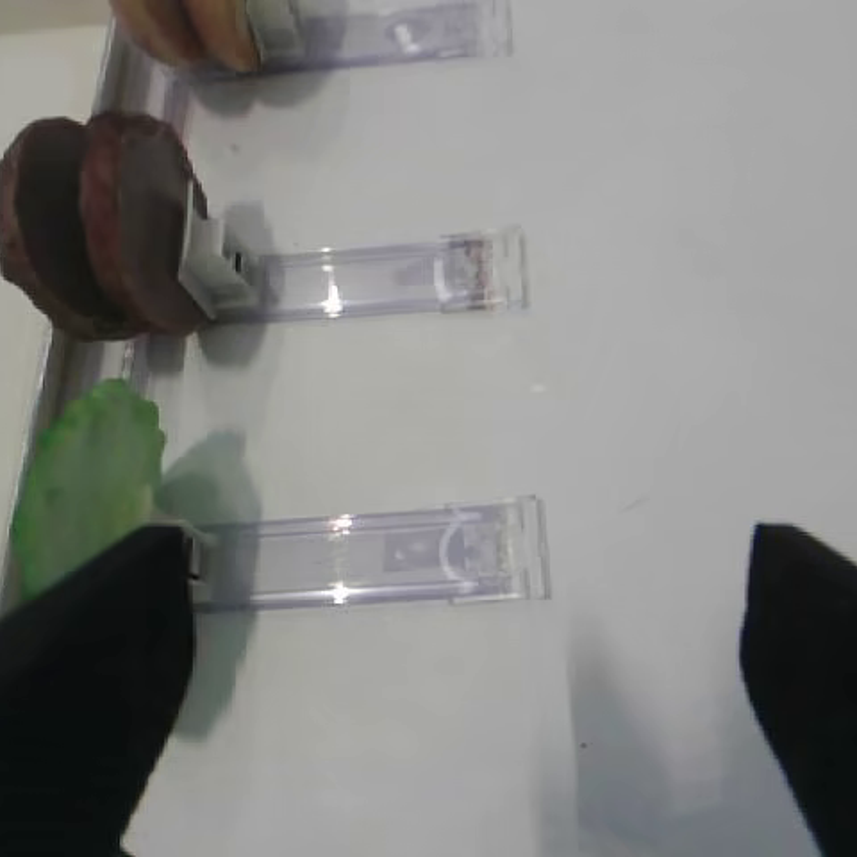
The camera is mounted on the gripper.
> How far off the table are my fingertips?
Around 20.7 centimetres.
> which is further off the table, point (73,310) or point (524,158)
Point (73,310).
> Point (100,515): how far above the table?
Around 6.8 centimetres.
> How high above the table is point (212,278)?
Around 2.9 centimetres.
